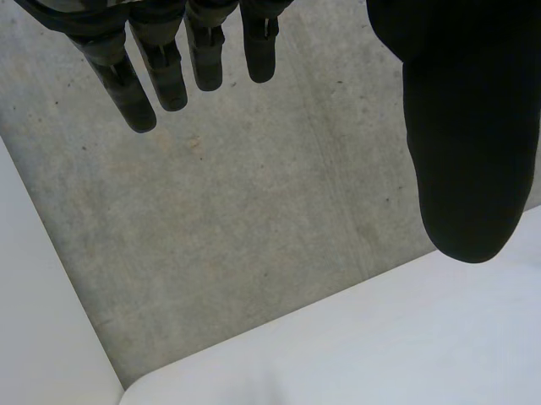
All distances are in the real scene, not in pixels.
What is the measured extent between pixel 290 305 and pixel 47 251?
490mm

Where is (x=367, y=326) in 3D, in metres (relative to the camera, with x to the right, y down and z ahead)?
(0.167, 0.212, 0.575)

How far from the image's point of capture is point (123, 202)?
0.651m

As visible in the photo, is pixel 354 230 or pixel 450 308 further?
pixel 354 230

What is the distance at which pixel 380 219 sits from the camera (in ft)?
2.420

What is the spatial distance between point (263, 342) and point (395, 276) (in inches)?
12.28

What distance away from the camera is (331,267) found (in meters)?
0.732

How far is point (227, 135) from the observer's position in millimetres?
668

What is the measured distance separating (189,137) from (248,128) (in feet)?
0.391

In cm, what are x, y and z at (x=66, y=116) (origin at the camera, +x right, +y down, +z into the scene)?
(-38.5, -16.7, 61.9)

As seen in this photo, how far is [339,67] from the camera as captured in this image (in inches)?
27.06

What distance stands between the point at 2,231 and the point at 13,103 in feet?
0.821

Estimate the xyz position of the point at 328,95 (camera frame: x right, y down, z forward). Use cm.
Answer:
(11.9, -22.9, 69.0)

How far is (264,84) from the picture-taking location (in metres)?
0.668

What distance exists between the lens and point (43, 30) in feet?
1.962

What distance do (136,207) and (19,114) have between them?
0.266 m

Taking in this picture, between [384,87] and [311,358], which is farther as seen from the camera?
[384,87]

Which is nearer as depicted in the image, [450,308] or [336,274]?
[450,308]

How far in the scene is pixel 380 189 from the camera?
73.0cm

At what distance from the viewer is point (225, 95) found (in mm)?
659

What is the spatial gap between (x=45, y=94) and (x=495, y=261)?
90.3 centimetres
